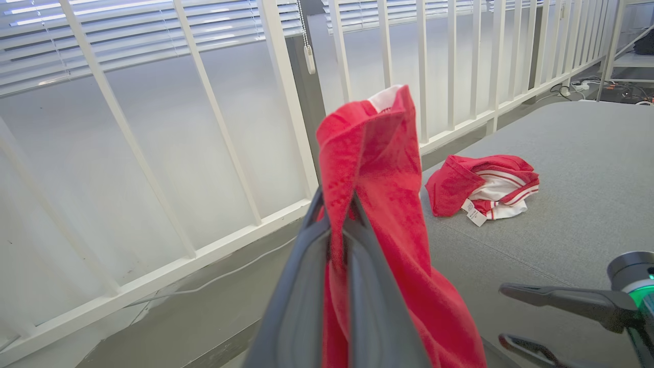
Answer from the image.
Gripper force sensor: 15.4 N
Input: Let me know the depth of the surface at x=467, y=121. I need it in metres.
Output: ~1.260 m
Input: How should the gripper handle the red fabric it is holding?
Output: Keep a firm pinch and lift slowly.
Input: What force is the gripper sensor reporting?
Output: The gripper force sensor reads 15.4 N.
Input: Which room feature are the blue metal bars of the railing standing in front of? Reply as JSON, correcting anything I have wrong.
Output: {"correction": "the railing bars are white, not blue", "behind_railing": "a pale wall and windows with blinds"}
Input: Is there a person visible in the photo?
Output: No, nobody is visible.
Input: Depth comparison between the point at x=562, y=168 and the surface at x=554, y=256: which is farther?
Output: the point at x=562, y=168
